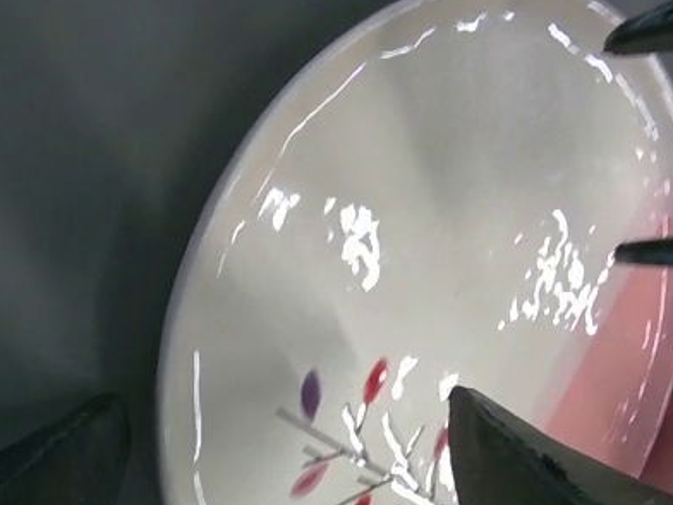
Give me the fingertip distance to the white shallow bowl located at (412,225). I need it in metres. Reply in plain English.
Distance from the fingertips to the white shallow bowl: 0.062 m.
